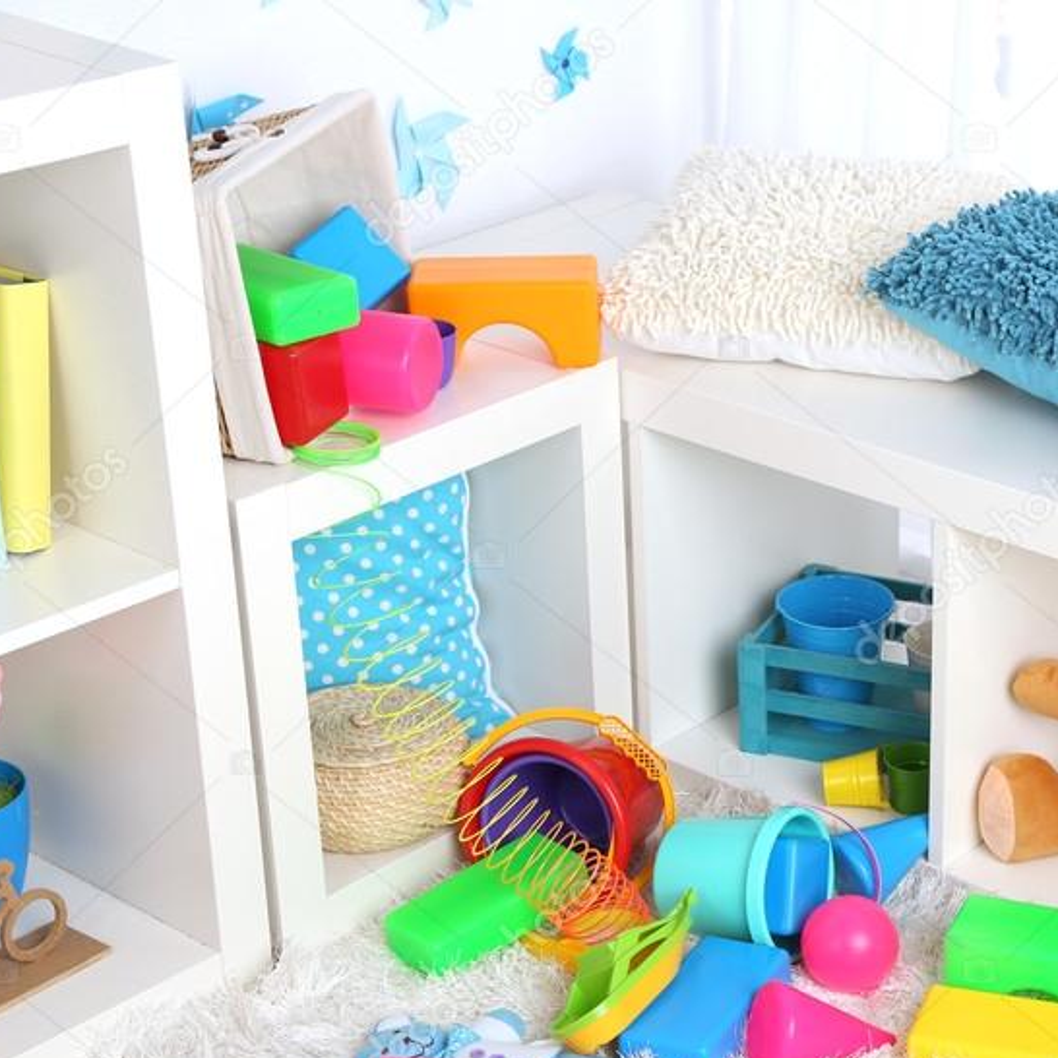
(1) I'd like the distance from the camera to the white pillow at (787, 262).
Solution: 2.79 m
